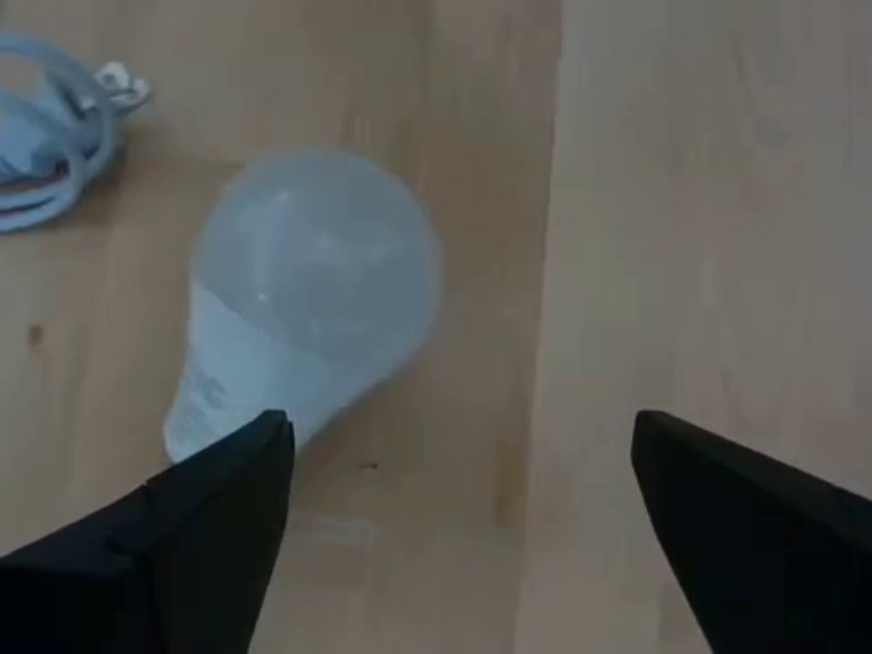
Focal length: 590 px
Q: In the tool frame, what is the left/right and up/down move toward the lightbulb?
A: 37 millimetres left, then 15 millimetres up.
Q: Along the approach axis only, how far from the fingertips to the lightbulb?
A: 50 millimetres.
